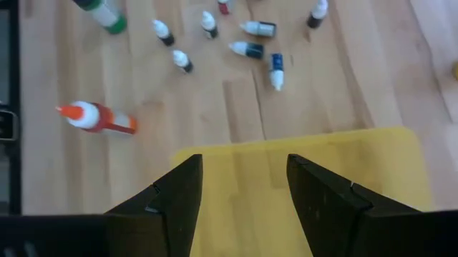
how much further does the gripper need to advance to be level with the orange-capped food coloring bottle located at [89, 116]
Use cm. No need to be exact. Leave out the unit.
14
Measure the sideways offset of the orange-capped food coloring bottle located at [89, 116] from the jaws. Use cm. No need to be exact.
16 left
